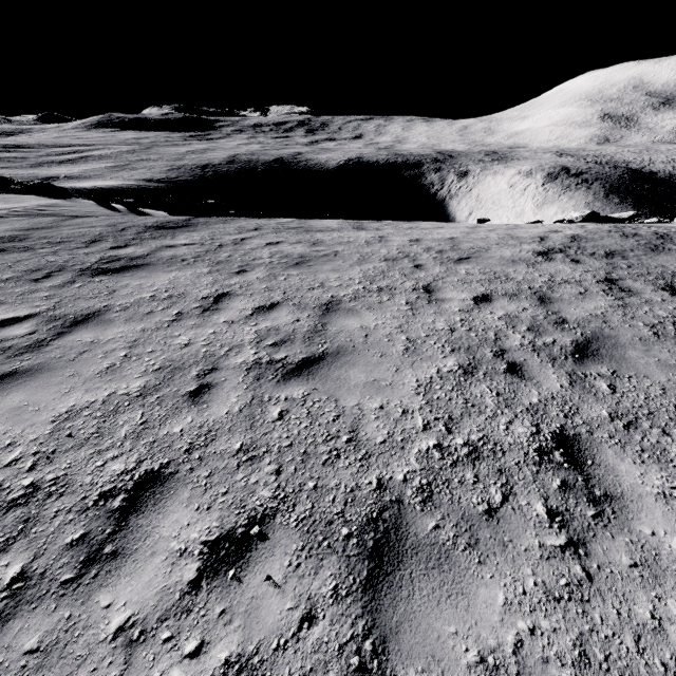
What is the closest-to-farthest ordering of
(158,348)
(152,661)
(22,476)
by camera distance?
1. (152,661)
2. (22,476)
3. (158,348)

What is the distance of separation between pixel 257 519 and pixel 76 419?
2475mm

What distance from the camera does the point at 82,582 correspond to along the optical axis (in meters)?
2.40

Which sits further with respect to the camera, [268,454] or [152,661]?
[268,454]

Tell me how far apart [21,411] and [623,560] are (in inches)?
234

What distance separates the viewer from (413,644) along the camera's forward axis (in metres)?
2.12

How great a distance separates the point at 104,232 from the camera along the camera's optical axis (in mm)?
10367

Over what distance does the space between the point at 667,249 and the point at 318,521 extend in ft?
39.8

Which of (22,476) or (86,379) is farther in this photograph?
(86,379)

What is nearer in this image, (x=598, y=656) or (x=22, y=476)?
(x=598, y=656)

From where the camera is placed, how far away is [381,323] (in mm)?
5645

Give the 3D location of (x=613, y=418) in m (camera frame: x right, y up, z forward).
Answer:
(3.10, -0.91, 3.81)

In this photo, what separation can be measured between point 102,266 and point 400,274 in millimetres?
6871

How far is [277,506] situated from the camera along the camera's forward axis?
2895mm

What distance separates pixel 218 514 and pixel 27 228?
1282 centimetres

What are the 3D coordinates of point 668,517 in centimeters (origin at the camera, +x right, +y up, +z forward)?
(278, -151, 284)

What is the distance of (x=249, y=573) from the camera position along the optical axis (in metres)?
2.46

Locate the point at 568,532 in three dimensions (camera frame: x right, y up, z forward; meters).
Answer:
(1.86, -1.57, 2.72)

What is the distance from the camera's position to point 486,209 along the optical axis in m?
72.9

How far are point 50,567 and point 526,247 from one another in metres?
11.0

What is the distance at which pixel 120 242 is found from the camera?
9.50 m

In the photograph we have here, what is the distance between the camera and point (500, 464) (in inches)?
129

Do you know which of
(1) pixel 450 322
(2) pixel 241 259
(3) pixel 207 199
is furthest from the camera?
(3) pixel 207 199
